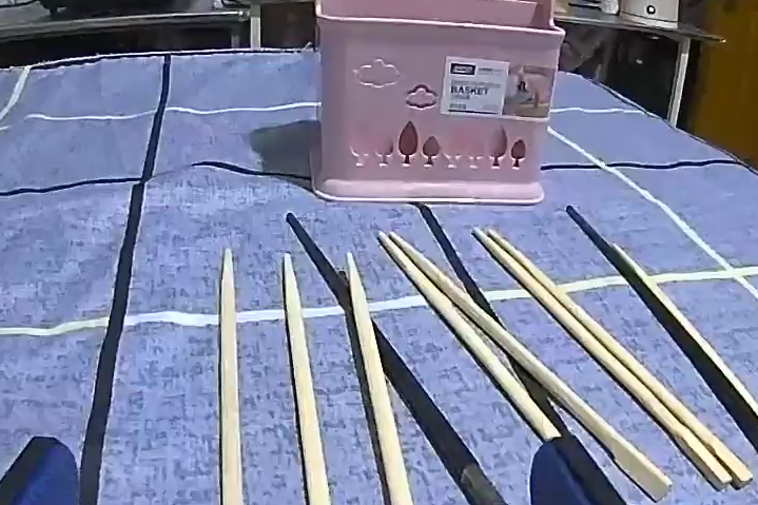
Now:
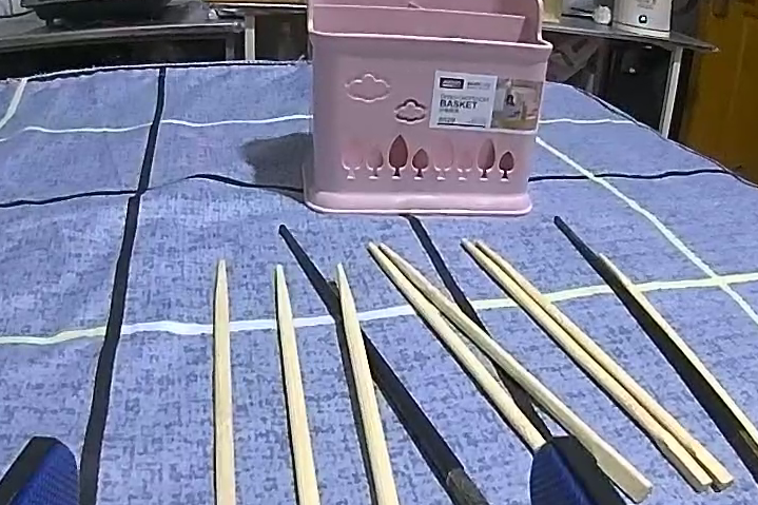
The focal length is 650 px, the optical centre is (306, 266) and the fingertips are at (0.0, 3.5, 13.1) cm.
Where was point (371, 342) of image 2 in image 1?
[381, 333]
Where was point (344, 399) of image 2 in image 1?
[354, 392]
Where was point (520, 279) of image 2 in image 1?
[533, 270]
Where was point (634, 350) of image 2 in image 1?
[650, 343]
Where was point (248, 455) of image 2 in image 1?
[255, 451]
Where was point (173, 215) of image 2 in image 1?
[178, 203]
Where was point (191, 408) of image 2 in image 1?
[196, 402]
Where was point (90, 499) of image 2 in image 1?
[91, 496]
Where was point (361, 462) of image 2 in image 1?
[372, 458]
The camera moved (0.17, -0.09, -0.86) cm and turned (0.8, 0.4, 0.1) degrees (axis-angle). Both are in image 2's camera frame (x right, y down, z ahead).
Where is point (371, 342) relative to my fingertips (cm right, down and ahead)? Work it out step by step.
In image 1: (381, 333)
Lens distortion: small
Without the rotation = (381, 333) rotated by (-0.8, -0.4, -0.1) degrees = (377, 342)
Disparity in x = 377 - 371 = 6 px, too small to triangulate
Estimated depth ≈ 27.7 cm
Right of the camera = (x - centre x) * depth / focal length = (371 - 306) * 27.7 / 650 = 2.8 cm
Down from the camera = (y - centre y) * depth / focal length = (342 - 266) * 27.7 / 650 = 3.2 cm
From the fingertips = (right, down, depth) - fingertips = (2.8, 3.2, 27.7) - (0.0, 3.5, 13.1) = (2.8, -0.3, 14.6) cm
Is that point where the fingertips would close? no
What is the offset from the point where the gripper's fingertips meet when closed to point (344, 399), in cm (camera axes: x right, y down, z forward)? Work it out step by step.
In image 1: (354, 392)
Lens distortion: small
Without the rotation = (354, 392) rotated by (-0.8, -0.4, -0.1) degrees = (350, 401)
Disparity in x = 350 - 344 = 6 px, too small to triangulate
Estimated depth ≈ 24.6 cm
Right of the camera = (x - centre x) * depth / focal length = (344 - 306) * 24.6 / 650 = 1.4 cm
Down from the camera = (y - centre y) * depth / focal length = (399 - 266) * 24.6 / 650 = 5.0 cm
From the fingertips = (right, down, depth) - fingertips = (1.4, 5.0, 24.6) - (0.0, 3.5, 13.1) = (1.4, 1.5, 11.5) cm
Is that point where the fingertips would close? no
